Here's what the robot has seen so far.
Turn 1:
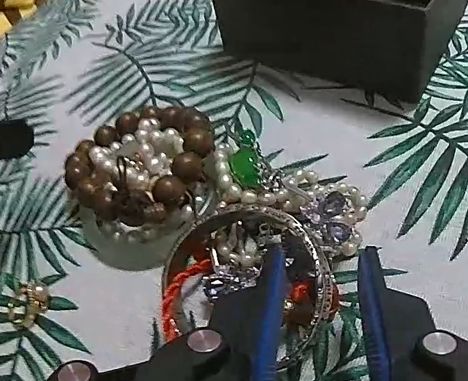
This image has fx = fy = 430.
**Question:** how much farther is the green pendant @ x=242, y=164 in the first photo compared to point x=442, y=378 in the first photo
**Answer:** 10.8 centimeters, approximately.

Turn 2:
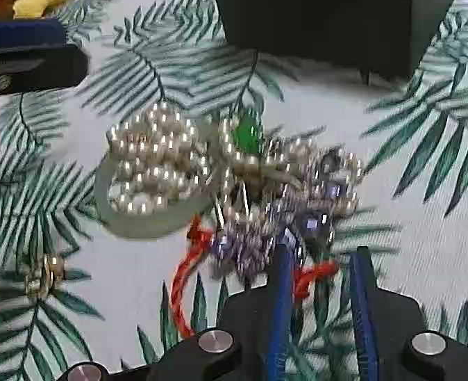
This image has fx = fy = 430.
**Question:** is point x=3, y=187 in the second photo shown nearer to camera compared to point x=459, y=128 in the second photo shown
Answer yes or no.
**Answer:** No.

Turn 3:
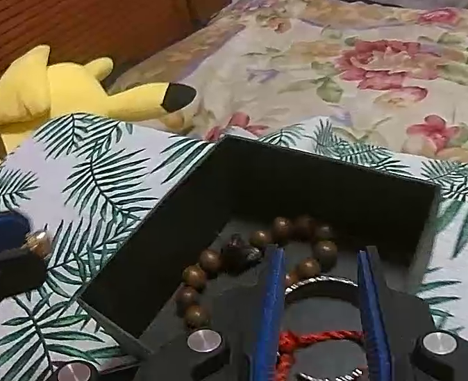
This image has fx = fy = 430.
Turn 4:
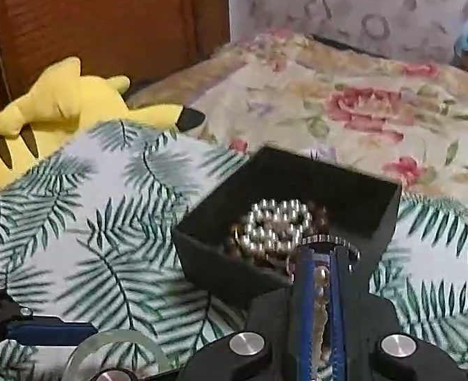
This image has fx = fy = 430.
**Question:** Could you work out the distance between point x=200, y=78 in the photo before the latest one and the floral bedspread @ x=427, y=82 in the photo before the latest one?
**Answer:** I get 52.7 centimeters.

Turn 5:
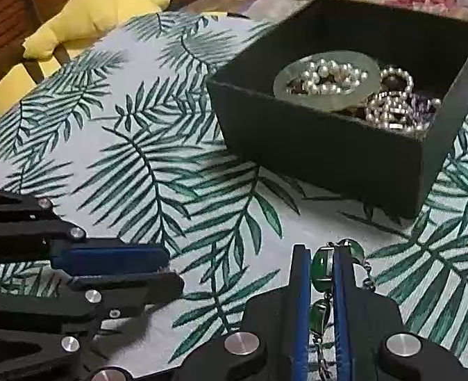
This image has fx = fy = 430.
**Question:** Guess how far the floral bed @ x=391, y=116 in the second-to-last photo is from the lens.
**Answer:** 108.4 centimeters from the camera.

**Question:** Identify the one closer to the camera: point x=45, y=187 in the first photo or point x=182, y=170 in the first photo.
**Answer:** Point x=182, y=170 in the first photo is the nearer one.

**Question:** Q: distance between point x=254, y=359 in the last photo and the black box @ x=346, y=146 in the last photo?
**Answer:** 14.1 centimeters

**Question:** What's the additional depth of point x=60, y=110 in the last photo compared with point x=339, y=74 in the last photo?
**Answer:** Approximately 11.1 centimeters.

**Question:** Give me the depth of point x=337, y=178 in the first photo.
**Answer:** 18.6 centimeters from the camera.

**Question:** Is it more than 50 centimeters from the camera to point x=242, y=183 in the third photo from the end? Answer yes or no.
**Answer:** No.

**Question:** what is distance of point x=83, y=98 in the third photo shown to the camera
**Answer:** The camera is 71.1 centimeters from point x=83, y=98 in the third photo shown.

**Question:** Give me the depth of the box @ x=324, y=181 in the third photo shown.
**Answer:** Roughly 22.2 centimeters from the viewpoint.

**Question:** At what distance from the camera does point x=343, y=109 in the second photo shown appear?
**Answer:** Close to 21.2 centimeters.

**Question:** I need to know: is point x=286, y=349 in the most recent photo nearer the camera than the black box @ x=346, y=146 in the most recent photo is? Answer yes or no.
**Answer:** Yes.

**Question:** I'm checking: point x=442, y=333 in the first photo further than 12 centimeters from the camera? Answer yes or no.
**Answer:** No.

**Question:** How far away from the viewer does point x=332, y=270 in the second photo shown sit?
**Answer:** Its depth is about 15.3 centimeters.

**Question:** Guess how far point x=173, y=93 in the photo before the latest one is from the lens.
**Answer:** 114.7 centimeters or so.

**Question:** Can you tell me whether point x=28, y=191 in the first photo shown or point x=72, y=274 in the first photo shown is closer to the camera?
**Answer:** Point x=72, y=274 in the first photo shown, I think.

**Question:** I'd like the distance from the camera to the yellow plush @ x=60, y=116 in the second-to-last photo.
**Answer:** Around 75.7 centimeters.

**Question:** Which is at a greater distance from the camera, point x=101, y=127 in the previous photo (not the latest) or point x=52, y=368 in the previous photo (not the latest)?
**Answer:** Point x=101, y=127 in the previous photo (not the latest).

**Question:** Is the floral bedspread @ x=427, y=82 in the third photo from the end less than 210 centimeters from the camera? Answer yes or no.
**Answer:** Yes.

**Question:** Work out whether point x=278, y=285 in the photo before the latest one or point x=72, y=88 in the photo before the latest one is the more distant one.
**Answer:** Point x=72, y=88 in the photo before the latest one.

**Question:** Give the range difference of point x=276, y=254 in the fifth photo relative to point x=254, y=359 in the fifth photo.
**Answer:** Approximately 13.8 centimeters.

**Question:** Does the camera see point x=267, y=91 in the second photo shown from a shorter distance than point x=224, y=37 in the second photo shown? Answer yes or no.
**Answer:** Yes.

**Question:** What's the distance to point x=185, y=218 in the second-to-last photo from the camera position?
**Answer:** 31.2 centimeters or so.

